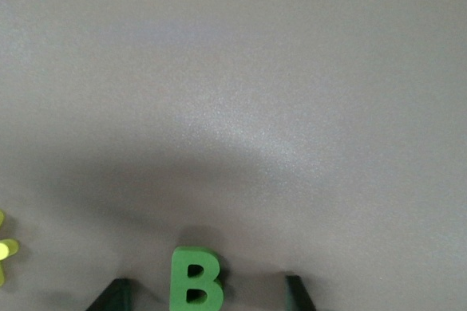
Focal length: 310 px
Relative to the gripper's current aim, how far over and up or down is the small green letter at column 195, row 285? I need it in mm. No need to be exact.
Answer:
left by 4 millimeters and up by 12 millimeters
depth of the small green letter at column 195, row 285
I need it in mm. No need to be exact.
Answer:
around 139 millimeters
